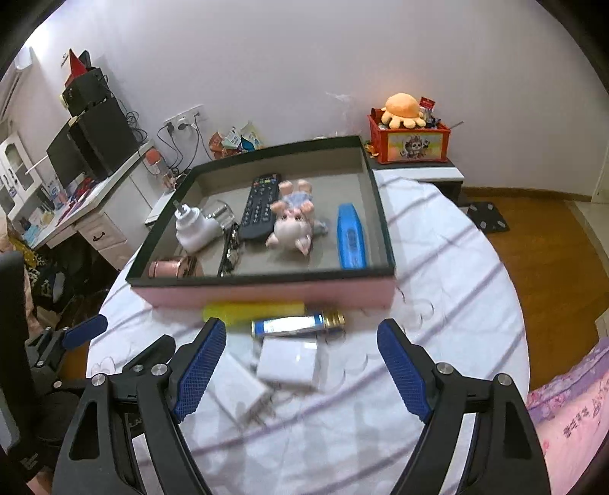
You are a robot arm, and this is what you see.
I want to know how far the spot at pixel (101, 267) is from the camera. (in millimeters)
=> 1355
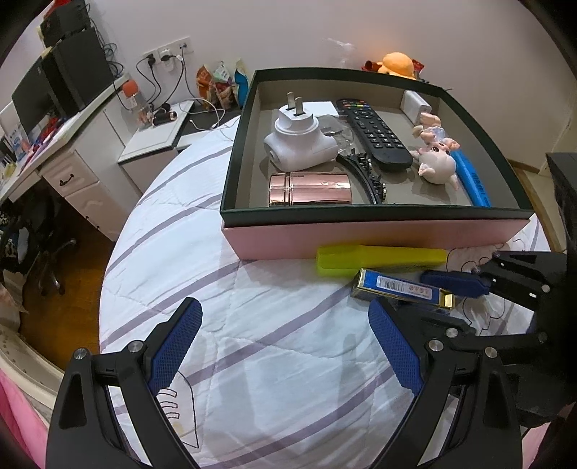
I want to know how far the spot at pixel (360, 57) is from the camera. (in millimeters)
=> 720
